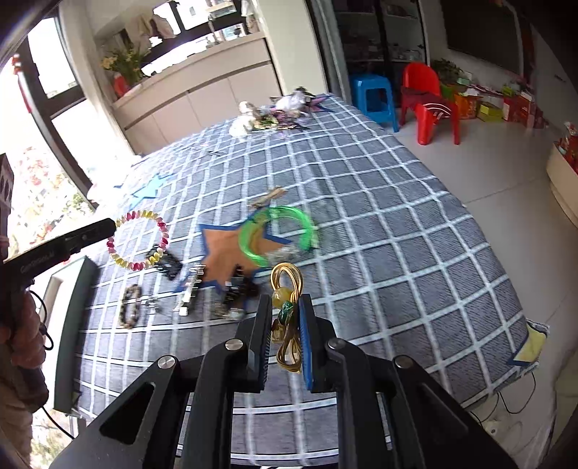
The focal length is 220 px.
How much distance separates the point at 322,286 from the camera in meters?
0.194

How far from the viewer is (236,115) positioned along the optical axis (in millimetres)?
1283

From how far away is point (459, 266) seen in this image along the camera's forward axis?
165 millimetres

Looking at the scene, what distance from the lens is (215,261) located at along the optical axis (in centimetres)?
24.5

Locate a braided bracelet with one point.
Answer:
[130,310]

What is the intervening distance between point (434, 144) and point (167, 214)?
163.5 cm

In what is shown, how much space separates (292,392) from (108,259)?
14.94 inches

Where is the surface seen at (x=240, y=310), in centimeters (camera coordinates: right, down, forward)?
(-3.8, 5.8, 19.3)

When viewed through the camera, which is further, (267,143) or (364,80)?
(364,80)

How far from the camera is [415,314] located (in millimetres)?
155

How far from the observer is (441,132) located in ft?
4.069

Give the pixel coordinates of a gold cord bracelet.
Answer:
(285, 279)

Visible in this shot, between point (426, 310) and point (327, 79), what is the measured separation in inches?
56.56

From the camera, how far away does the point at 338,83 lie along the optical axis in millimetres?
1076

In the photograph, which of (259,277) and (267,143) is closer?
(259,277)

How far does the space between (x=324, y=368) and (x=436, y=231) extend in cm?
20.6

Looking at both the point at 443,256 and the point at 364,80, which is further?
the point at 364,80

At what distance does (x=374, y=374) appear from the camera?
6.1 cm

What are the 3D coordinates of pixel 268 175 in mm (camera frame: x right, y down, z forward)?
(-21, -107, 324)
